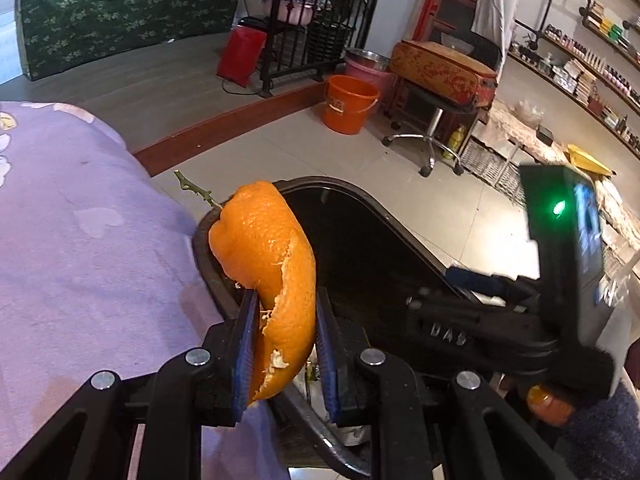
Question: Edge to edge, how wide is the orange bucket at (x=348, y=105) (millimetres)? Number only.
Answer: 255

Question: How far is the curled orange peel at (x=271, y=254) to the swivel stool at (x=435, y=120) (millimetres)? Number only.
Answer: 1716

